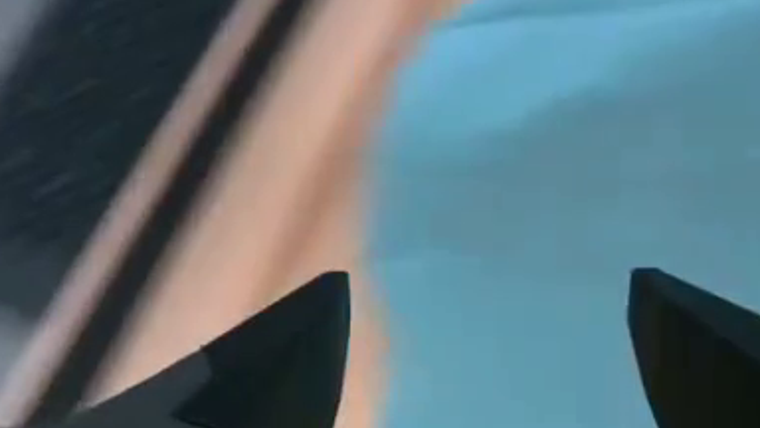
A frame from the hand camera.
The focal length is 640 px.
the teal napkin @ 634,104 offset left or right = Right: 0.11 metres
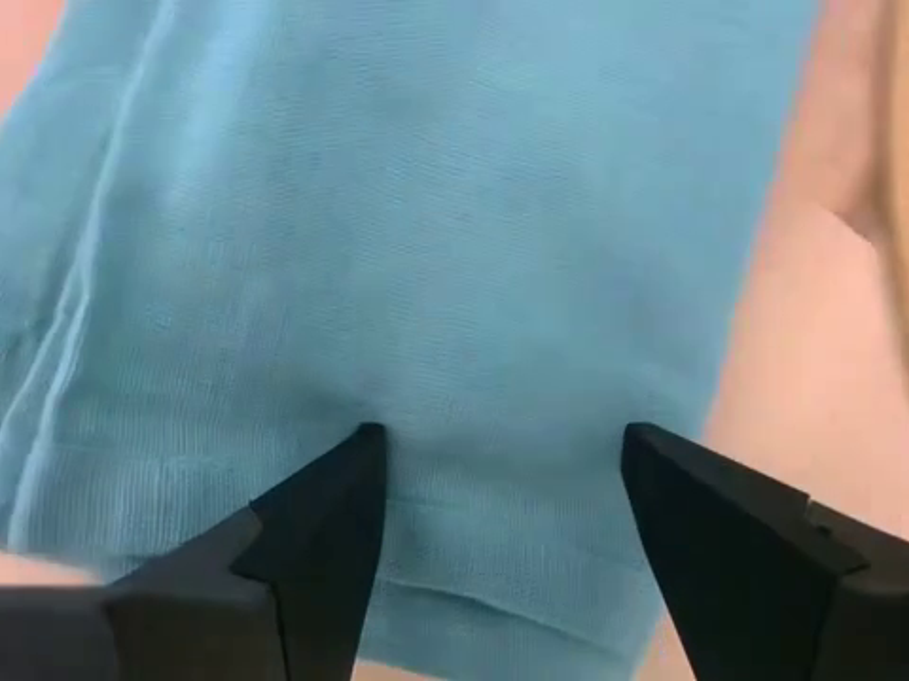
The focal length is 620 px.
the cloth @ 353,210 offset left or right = Left: 0.03 metres
